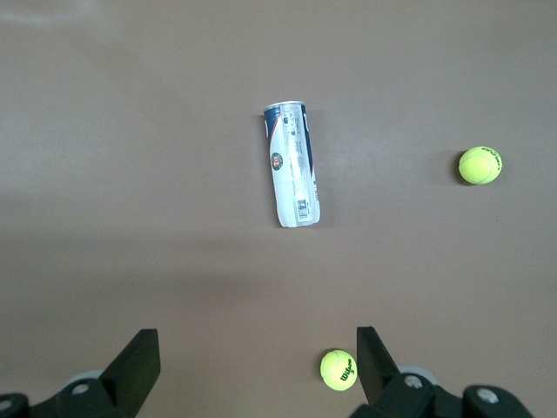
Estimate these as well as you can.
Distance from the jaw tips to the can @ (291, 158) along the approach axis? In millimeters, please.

413 millimeters

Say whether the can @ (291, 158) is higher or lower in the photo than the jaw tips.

Higher

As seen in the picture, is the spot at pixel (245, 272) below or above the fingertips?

Above

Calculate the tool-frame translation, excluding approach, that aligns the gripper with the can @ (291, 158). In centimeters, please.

Right by 3.2 centimeters, up by 9.8 centimeters

